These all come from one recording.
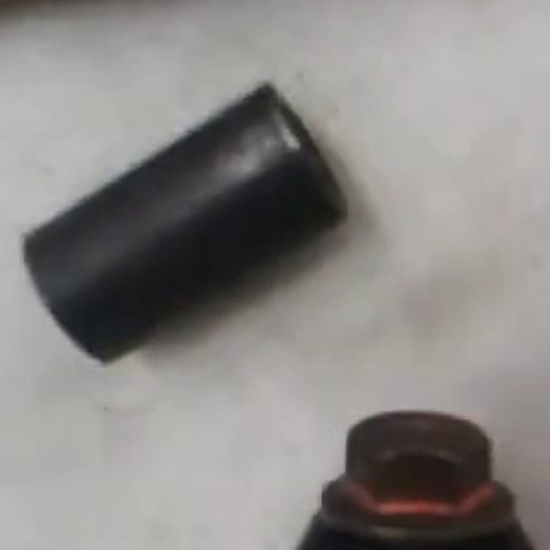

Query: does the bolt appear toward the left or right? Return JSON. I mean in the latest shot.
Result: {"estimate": "right"}
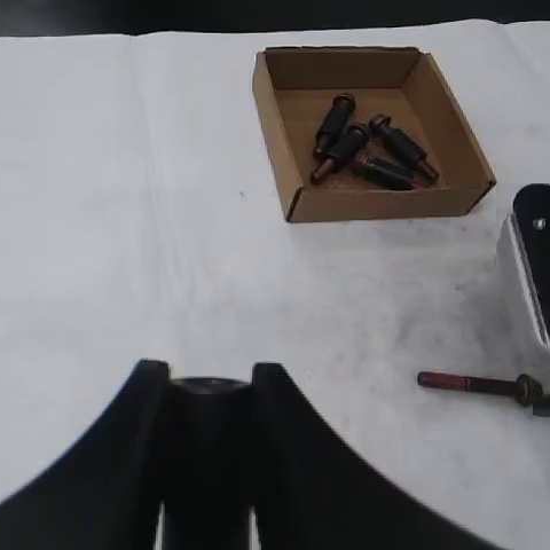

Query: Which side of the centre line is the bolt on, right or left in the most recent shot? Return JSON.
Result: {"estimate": "right"}
